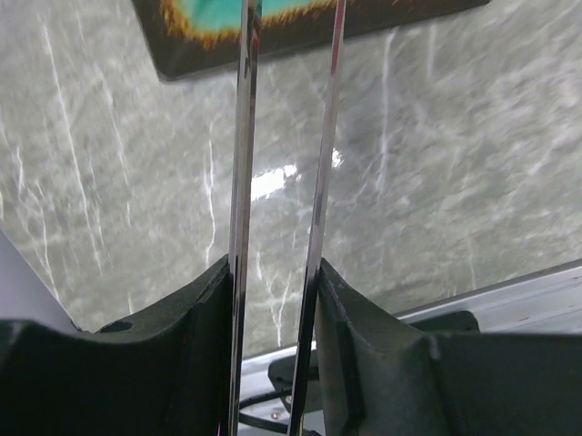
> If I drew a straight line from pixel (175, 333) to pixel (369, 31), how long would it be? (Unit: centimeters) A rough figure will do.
21 cm or so.
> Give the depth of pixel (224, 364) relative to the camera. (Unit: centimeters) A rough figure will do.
11 cm or so.
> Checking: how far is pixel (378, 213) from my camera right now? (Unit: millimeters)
It's about 284 mm away.
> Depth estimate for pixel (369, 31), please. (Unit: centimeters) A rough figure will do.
About 21 cm from the camera.
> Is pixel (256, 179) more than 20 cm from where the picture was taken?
Yes
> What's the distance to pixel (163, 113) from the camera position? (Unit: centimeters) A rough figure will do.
26 cm.
